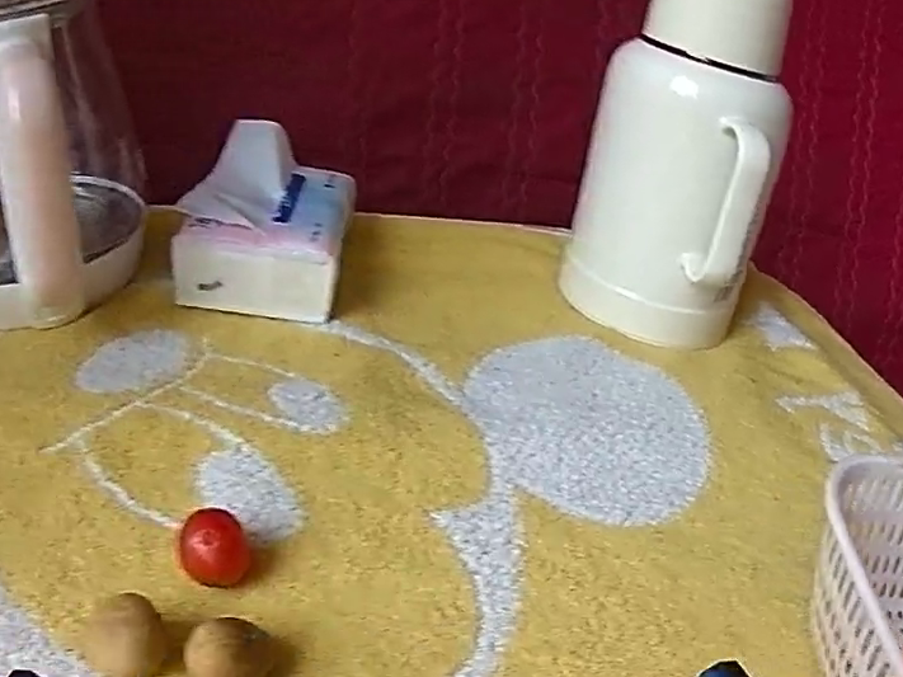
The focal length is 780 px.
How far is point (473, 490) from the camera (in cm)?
34.8
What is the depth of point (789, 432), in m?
0.410
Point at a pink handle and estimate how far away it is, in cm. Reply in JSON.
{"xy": [27, 147], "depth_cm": 30.9}
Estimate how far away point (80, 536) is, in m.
0.302
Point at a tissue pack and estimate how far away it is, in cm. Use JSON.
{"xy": [267, 240], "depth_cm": 42.2}
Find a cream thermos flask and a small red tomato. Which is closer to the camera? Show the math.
Cream thermos flask: at (680, 147), depth: about 40.5 cm
Small red tomato: at (212, 546), depth: about 27.9 cm
Comparison: 27.9 < 40.5
Answer: small red tomato
